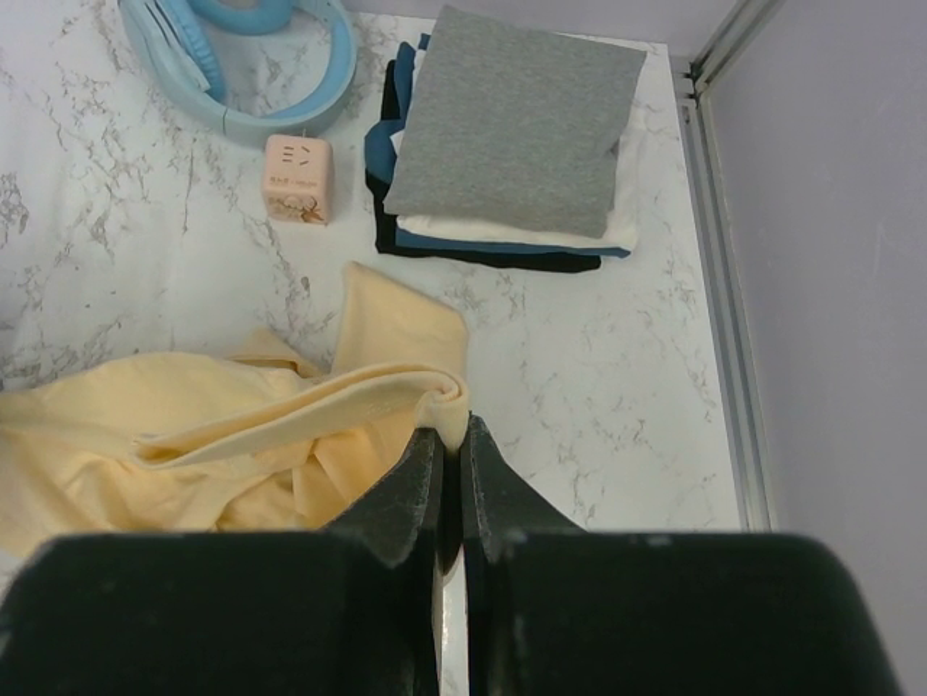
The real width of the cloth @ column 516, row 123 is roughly 7.0 inches.
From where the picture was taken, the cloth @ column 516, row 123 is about 19.0 inches away.
